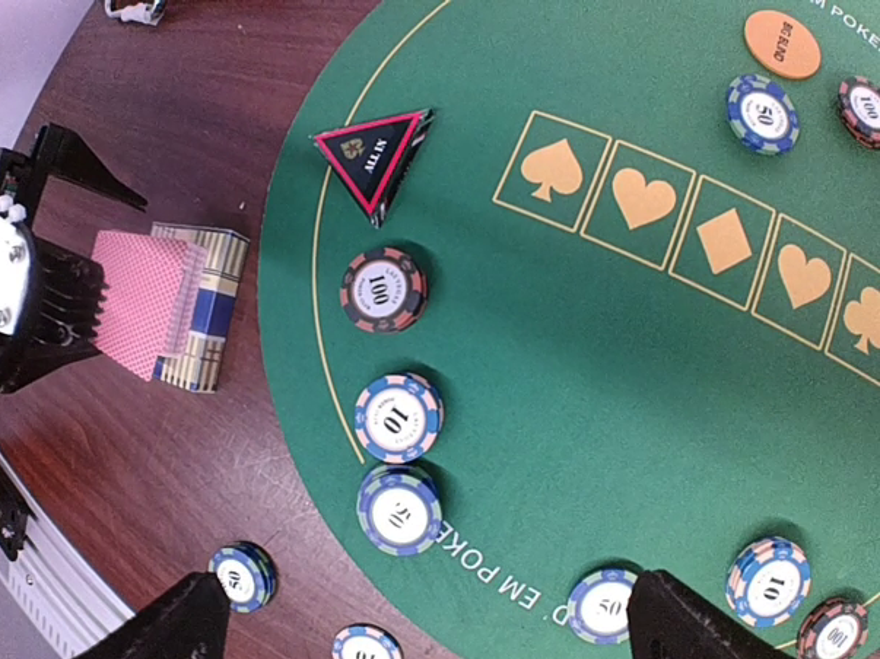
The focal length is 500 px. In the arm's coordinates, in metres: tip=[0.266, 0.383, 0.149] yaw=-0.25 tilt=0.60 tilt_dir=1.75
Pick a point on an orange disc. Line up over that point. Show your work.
Orange disc: pixel (781, 43)
Spot straight below the gripper: (507, 498)
Gap right in the picture ≈ 0.177 m
Gap up in the picture ≈ 0.233 m
Picture right, in the arm's axes = (cos(yaw), sin(yaw)) = (cos(-0.25), sin(-0.25)) = (0.969, -0.247)
Picture up, in the arm's axes = (-sin(yaw), cos(yaw)) = (0.247, 0.969)
Move = gap right × picture right + gap up × picture up = 0.177 × (0.969, -0.247) + 0.233 × (0.247, 0.969) = (0.229, 0.182) m
New position = tip + move = (0.266, 0.383) + (0.229, 0.182) = (0.495, 0.565) m
Distance to move = √(0.229² + 0.182²) = 0.293 m
Lined up before moving (within 0.02 m)? 0.293 ≥ 0.02, so no
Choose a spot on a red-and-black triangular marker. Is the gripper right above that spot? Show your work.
Red-and-black triangular marker: pixel (369, 153)
Spot straight below the gripper: (507, 498)
Gap right in the picture ≈ -0.060 m
Gap up in the picture ≈ 0.170 m
Picture right, in the arm's axes = (cos(yaw), sin(yaw)) = (cos(-0.25), sin(-0.25)) = (0.969, -0.247)
Picture up, in the arm's axes = (-sin(yaw), cos(yaw)) = (0.247, 0.969)
Move = gap right × picture right + gap up × picture up = -0.060 × (0.969, -0.247) + 0.170 × (0.247, 0.969) = (-0.016, 0.180) m
New position = tip + move = (0.266, 0.383) + (-0.016, 0.180) = (0.250, 0.563) m
Distance to move = √((-0.016)² + 0.180²) = 0.181 m
Lined up (within 0.02 m)? 0.181 ≥ 0.02, so no
